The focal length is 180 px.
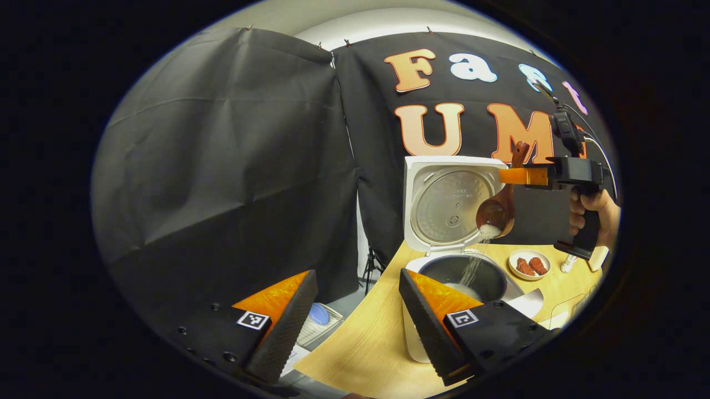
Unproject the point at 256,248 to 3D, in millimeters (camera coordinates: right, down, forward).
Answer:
(-349, 187, 541)

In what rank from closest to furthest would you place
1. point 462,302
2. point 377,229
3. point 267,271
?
point 462,302 < point 267,271 < point 377,229

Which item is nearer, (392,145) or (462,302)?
(462,302)

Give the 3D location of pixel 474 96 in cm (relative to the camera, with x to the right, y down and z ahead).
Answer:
(55.9, -56.4, 54.1)

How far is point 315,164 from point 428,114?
2.063 feet

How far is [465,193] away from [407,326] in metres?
0.350

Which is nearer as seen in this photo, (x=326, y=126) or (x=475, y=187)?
(x=475, y=187)

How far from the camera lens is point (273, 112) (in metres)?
0.545

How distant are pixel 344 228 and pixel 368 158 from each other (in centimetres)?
49.3

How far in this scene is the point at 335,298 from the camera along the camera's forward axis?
1.153 metres

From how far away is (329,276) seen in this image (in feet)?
3.207

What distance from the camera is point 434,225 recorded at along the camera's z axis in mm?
381

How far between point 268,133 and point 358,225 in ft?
2.902

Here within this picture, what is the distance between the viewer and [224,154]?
41.8 centimetres

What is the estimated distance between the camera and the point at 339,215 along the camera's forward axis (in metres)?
0.968

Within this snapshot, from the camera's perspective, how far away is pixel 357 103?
92.7 centimetres

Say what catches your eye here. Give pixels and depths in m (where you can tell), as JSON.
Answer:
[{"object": "white basket", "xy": [317, 328], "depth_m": 0.848}, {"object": "white rice cooker", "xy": [427, 266], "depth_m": 0.365}, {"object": "white bottle", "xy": [568, 263]}, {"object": "wooden spoon", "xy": [496, 213]}, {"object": "table", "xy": [366, 343]}]

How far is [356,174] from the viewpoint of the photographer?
3.598 ft
